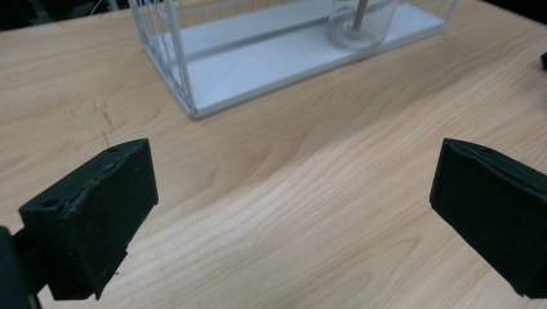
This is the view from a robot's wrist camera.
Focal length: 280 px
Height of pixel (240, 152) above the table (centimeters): 0
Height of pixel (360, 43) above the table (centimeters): 3
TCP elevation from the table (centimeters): 10
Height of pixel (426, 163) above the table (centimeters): 0
